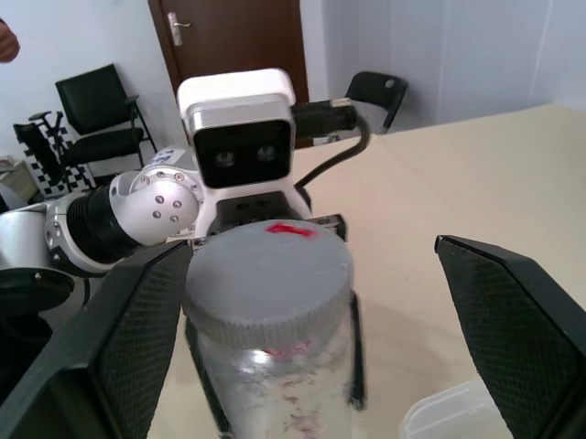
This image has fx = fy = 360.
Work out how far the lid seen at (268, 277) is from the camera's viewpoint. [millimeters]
99 mm from the camera.
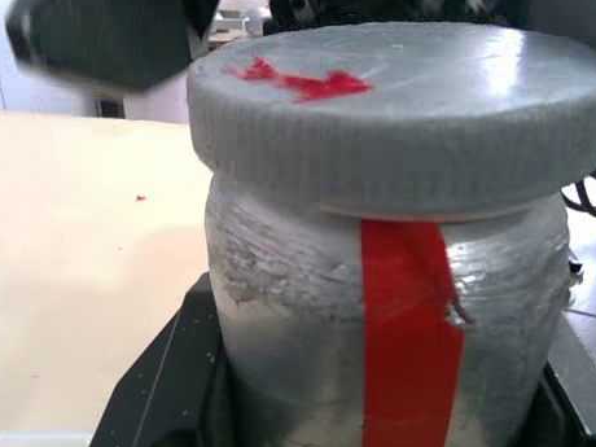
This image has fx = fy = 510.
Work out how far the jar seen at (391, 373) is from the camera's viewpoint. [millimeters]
55 mm from the camera.
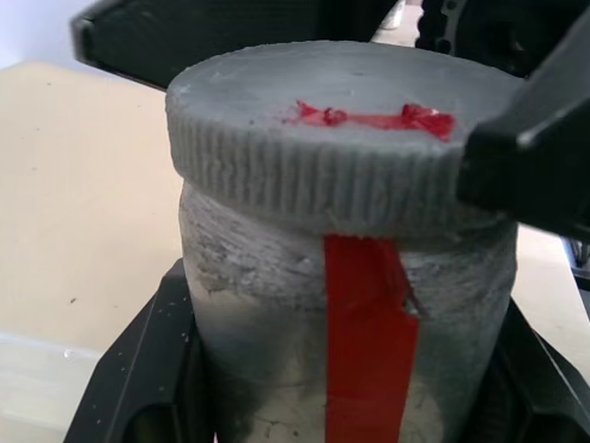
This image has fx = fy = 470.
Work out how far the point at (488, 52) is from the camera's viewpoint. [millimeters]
105 mm from the camera.
